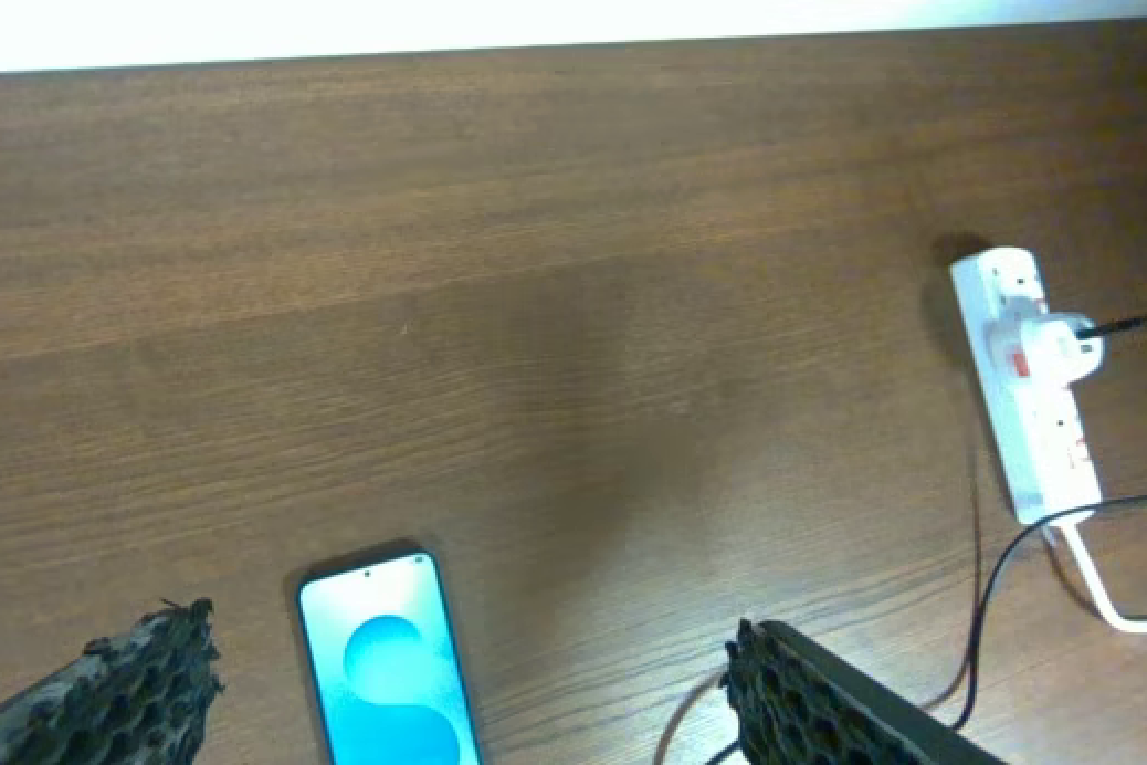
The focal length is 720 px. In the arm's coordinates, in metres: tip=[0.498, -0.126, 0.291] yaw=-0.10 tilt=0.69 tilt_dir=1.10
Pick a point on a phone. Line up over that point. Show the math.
Phone: at (387, 677)
Going straight down, the gripper lands at: (315, 560)
Offset right in the image ≈ 0.039 m
Offset up in the image ≈ -0.059 m
Image right, in the arm's axes = (cos(yaw), sin(yaw)) = (cos(-0.10), sin(-0.10)) = (0.995, -0.100)
Image up, in the arm's axes = (-sin(yaw), cos(yaw)) = (0.100, 0.995)
Move = offset right × image right + offset up × image up = 0.039 × (0.995, -0.100) + (-0.059) × (0.100, 0.995) = (0.033, -0.063) m
New position = tip + move = (0.498, -0.126) + (0.033, -0.063) = (0.531, -0.189) m
Distance to move = √(0.033² + (-0.063)²) = 0.071 m
Lined up already (within 0.02 m)? 0.071 ≥ 0.02, so no
